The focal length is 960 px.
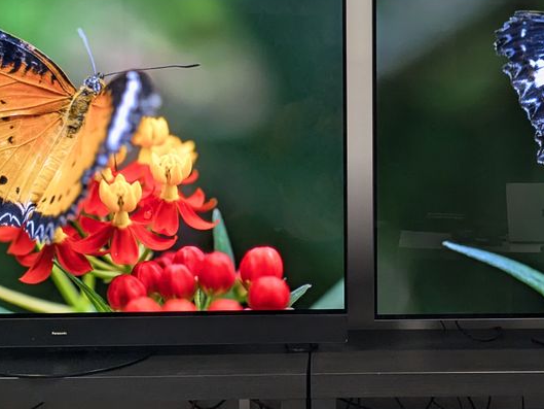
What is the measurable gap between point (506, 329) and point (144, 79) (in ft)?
3.62

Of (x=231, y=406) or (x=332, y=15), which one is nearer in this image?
(x=332, y=15)

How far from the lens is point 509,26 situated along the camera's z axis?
2122mm

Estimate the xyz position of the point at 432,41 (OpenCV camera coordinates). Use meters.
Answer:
(0.36, -0.37, 2.13)

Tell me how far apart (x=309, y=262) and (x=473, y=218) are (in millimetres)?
390

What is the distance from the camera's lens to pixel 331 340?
7.28ft

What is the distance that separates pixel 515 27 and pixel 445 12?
0.16m

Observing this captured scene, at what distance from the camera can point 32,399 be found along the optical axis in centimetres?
215

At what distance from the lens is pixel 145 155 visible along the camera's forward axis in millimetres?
2187

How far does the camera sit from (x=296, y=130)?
2.17m

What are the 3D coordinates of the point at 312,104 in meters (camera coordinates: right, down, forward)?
(0.09, -0.23, 2.16)

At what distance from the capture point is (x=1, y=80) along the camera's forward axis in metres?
2.18

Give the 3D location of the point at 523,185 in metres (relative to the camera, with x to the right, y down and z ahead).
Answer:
(0.58, -0.04, 2.17)

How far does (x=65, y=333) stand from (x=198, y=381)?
1.14 ft

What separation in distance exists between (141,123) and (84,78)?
158 mm

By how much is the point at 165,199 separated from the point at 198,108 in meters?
0.22

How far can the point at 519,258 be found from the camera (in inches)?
86.3

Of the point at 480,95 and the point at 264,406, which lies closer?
the point at 480,95

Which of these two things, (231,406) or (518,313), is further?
(231,406)

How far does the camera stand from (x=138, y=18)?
2149 mm

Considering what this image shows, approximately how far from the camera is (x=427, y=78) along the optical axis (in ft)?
7.04
